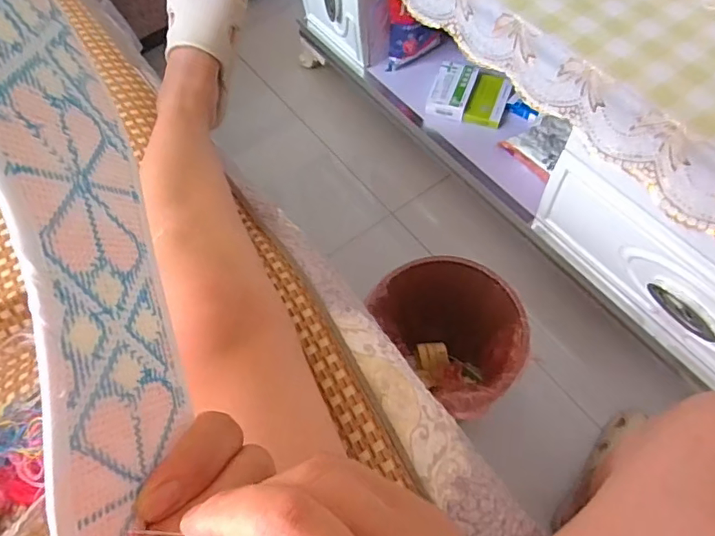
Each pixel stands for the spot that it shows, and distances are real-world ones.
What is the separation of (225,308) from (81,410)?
282 mm

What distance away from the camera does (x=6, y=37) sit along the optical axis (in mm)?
172

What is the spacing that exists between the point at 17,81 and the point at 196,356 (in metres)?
0.269

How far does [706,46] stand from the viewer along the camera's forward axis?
0.627m

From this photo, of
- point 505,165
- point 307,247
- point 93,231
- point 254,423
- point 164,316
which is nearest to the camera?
point 93,231

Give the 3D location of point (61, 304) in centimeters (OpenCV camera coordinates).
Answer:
(-9.1, 1.1, 15.6)

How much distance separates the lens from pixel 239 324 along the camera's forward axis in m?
0.437

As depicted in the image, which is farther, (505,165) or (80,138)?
(505,165)

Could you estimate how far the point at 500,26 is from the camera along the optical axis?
707mm

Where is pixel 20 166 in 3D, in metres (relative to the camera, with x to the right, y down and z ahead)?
(-0.105, -0.031, 0.157)

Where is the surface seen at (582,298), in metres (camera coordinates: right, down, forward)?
(0.436, 0.058, 0.980)

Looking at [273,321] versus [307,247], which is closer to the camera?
[273,321]

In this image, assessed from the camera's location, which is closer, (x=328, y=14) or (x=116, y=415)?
(x=116, y=415)

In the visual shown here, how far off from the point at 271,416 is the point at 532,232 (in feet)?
2.351

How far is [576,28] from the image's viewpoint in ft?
2.149

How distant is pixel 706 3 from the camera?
669 millimetres

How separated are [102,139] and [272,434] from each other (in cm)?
28.0

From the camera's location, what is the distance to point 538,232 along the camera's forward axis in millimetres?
957

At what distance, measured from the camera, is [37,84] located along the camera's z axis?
179 millimetres

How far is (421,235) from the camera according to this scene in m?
1.245

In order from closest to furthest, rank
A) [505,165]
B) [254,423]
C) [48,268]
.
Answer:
[48,268], [254,423], [505,165]

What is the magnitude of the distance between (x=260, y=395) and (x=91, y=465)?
26.8 centimetres

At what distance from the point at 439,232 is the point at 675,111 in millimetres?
677
